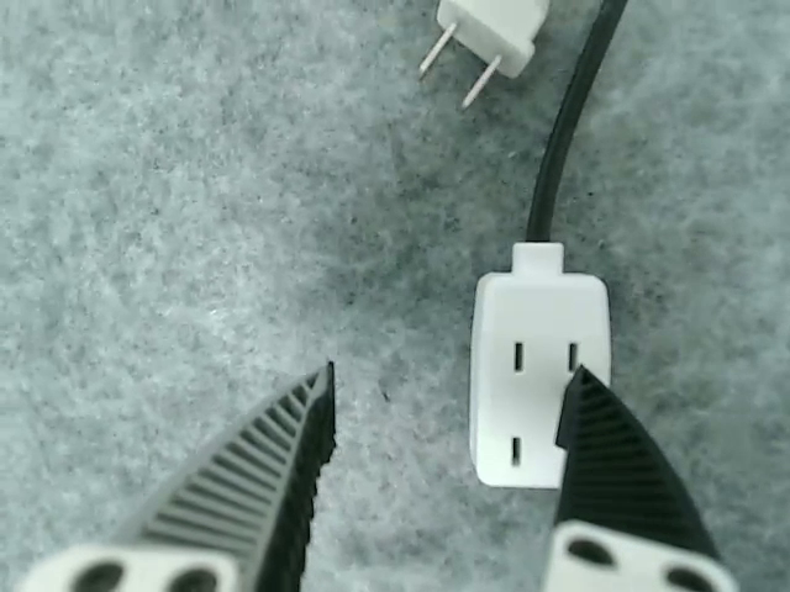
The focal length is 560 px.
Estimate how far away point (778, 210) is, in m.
0.132
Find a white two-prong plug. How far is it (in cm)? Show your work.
Location: (498, 30)
Opposite edges: (442, 34), (528, 61)
Span in the image = √((528 - 442)² + (61 - 34)²) = 90 px
Real span ≈ 2.1 cm
Distance from the camera = focal length × real span / span in the image = 560 × 2.1 / 90 = 13.1 cm
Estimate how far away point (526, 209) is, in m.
0.138
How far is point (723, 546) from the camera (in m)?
0.142
